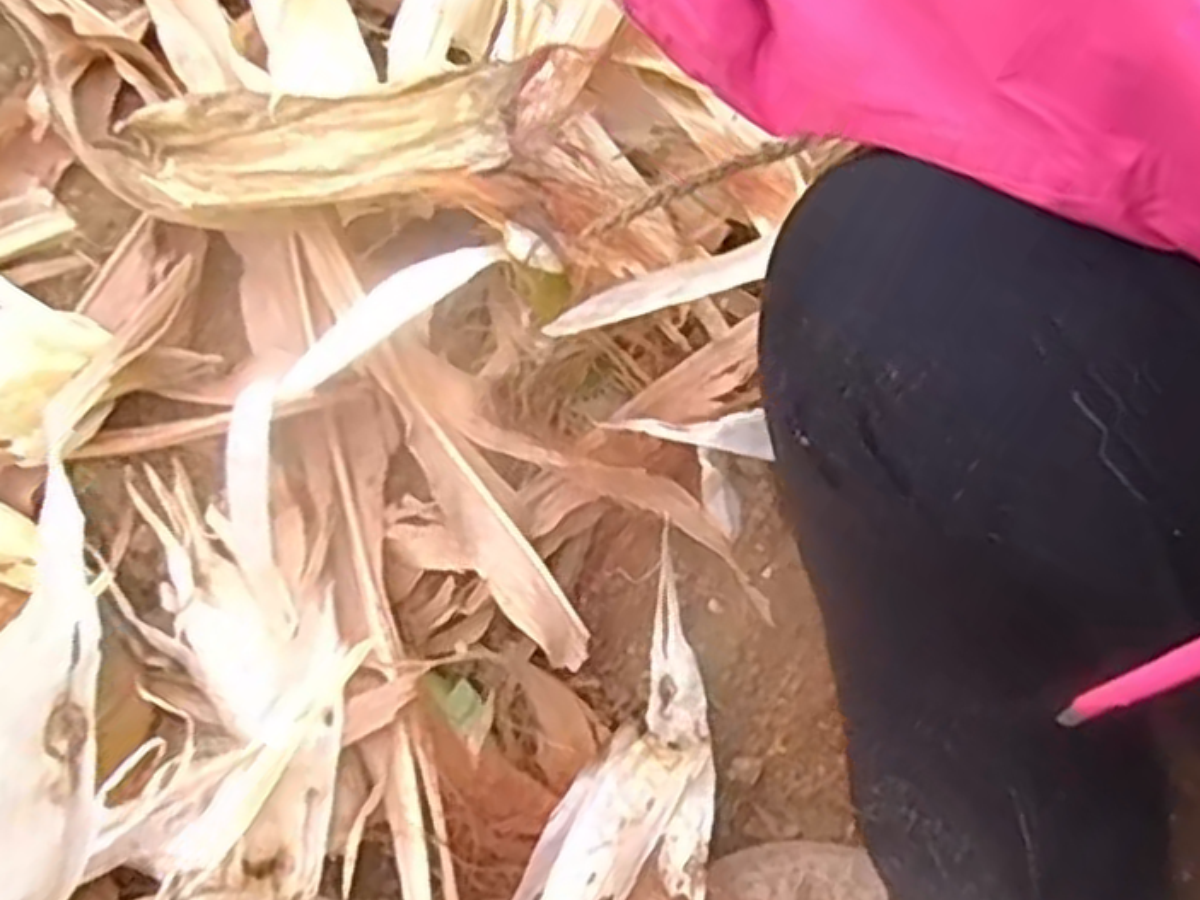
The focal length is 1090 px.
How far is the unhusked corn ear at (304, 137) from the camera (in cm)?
61.7
